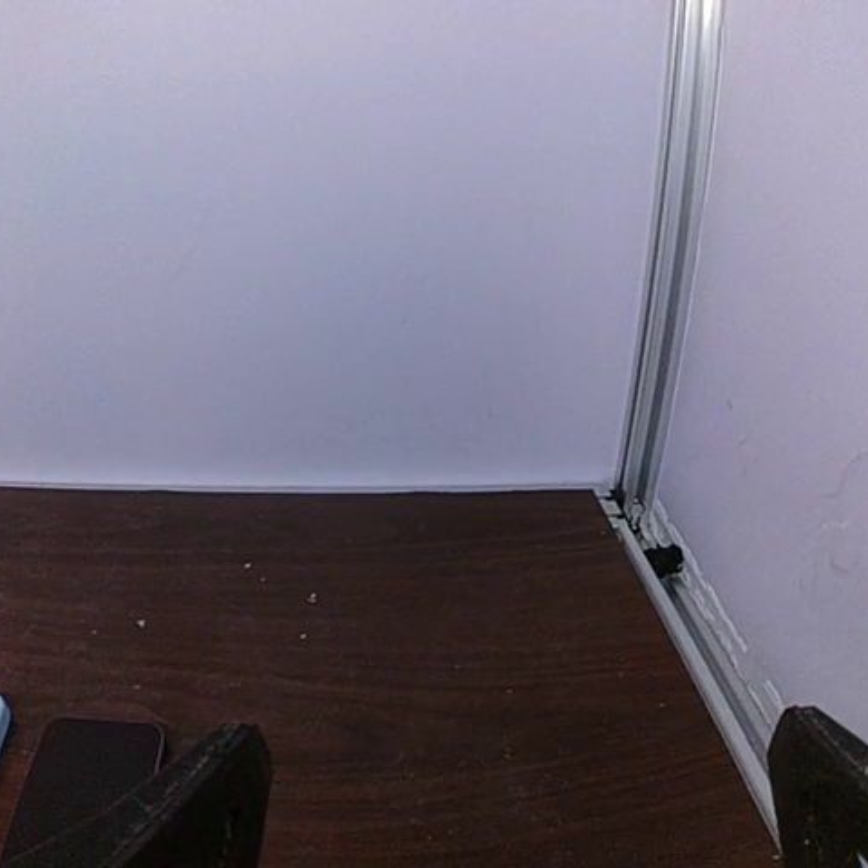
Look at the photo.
* **fingertip-to-phone at (89, 760) displacement:** 8.0 in to the left, 5.8 in down and 2.8 in forward
